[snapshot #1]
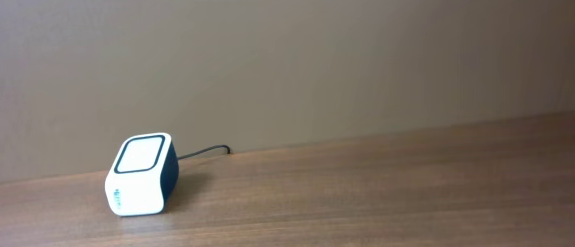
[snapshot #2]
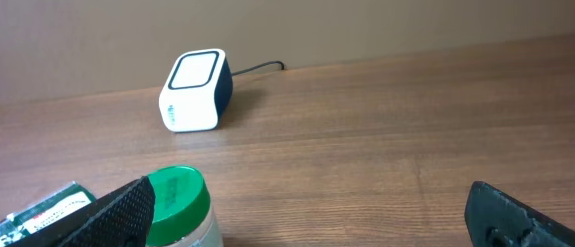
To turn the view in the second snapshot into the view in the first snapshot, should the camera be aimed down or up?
up
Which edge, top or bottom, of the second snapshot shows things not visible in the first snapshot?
bottom
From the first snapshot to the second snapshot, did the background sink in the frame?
no
